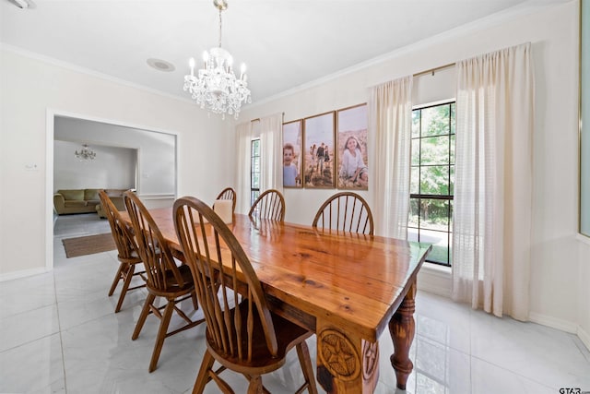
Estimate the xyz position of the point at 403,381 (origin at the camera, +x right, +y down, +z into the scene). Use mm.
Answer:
(581, 988, 1191)

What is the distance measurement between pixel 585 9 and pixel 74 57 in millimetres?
4854

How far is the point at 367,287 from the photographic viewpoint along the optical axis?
0.75 meters

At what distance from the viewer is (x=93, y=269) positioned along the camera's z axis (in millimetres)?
2846

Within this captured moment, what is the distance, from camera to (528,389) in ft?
3.84

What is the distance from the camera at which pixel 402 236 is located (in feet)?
7.72

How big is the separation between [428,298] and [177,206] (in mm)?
2400

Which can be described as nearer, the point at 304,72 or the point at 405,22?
the point at 405,22

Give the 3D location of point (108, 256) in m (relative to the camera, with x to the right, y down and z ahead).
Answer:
(-2.82, 0.90, 3.36)

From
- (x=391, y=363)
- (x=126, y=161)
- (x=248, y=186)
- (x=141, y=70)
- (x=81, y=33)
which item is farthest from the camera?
(x=126, y=161)

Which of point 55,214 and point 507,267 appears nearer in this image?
point 507,267

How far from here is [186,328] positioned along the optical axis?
4.75ft

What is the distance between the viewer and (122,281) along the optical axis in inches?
100

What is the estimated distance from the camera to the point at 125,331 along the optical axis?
64.7 inches

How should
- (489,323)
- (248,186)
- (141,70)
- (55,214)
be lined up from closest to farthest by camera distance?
(489,323) < (141,70) < (248,186) < (55,214)

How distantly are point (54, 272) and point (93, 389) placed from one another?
243 cm

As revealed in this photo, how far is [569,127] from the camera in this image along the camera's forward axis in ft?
5.55

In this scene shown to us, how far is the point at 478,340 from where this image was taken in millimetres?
1571

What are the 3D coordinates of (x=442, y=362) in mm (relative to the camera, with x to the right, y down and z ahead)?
(919, 1025, 1381)

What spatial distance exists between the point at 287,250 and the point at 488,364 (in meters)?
1.42

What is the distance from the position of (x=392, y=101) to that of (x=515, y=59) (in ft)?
3.19

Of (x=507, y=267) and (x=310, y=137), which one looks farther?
(x=310, y=137)

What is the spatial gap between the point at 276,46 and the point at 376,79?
1.23 meters
